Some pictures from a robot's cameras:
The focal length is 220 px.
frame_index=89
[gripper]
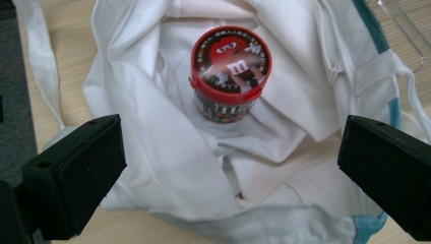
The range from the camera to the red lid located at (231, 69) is seventeen centimetres.
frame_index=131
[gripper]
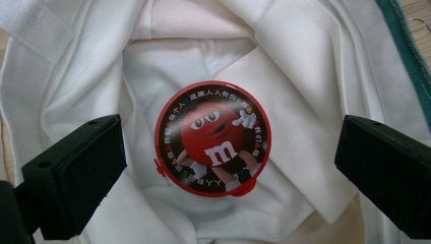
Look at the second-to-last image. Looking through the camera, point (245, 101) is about seventeen centimetres away.
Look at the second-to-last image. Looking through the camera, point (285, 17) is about twenty-four centimetres away.
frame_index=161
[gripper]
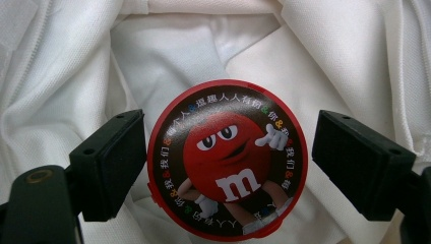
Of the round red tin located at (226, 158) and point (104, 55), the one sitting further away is point (104, 55).
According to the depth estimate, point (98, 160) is six centimetres from the camera.
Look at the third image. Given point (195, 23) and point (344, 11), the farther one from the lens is point (195, 23).
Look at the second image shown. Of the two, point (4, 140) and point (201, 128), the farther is point (4, 140).
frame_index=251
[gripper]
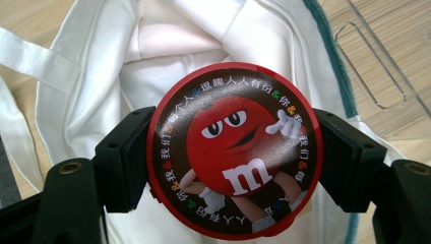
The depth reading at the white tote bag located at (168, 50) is twenty-three centimetres.
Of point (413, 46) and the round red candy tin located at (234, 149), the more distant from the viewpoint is point (413, 46).
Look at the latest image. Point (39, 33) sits twenty-seven centimetres from the camera.
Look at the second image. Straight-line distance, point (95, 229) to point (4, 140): fourteen centimetres.
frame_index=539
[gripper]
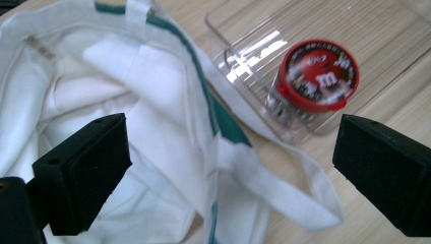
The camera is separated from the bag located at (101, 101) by twenty-seven centimetres.
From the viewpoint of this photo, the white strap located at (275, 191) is sixteen centimetres away.
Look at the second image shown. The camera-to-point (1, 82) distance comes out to eleven centimetres.
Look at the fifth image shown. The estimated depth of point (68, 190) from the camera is six centimetres.
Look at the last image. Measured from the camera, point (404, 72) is twenty-seven centimetres away.
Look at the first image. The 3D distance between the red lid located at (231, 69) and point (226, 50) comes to two centimetres.
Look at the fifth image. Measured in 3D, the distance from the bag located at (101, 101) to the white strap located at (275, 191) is twenty-two centimetres.
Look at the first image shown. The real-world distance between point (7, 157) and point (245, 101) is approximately one hundred five centimetres.
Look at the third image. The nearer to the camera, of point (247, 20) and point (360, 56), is point (360, 56).
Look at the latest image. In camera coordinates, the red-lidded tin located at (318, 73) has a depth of nineteen centimetres.
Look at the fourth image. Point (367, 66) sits twenty-five centimetres from the camera.
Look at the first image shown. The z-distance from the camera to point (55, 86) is twenty-four centimetres.
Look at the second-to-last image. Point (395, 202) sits six centimetres from the camera.
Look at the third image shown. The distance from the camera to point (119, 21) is sixteen centimetres.
